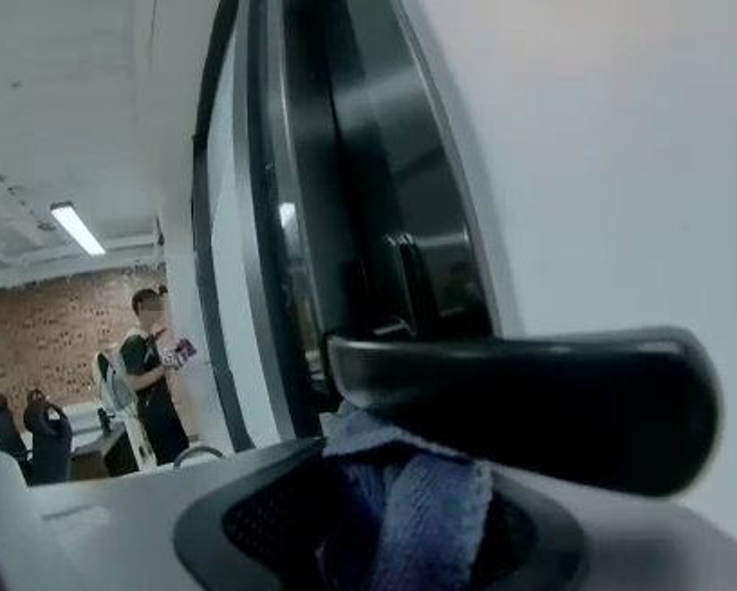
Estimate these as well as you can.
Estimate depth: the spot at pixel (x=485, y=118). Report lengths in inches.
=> about 3.9 in
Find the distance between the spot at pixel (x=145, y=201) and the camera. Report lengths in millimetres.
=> about 2481 mm
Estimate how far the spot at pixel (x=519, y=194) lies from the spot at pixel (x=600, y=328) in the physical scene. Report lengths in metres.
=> about 0.058 m
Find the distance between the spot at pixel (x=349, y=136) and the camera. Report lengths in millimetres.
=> about 153 mm
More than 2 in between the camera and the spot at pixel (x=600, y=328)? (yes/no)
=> yes
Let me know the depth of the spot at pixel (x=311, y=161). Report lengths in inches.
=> about 6.1 in
